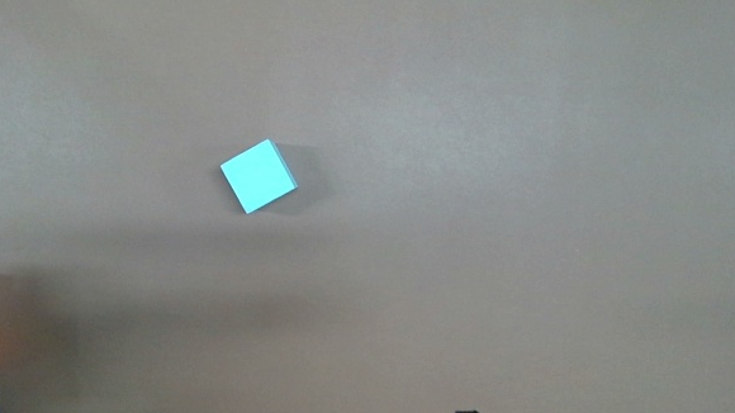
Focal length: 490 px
Question: If you cut the picture in two and binned the half with the blue block @ 257,174, which half, right or left, did you bin? Answer in JSON.
Answer: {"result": "left"}

Question: From the middle of the image, which direction, left or right, should a sideways sweep go so that it meets the blue block @ 257,174 on its way to the border? Answer in JSON.
Answer: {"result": "left"}

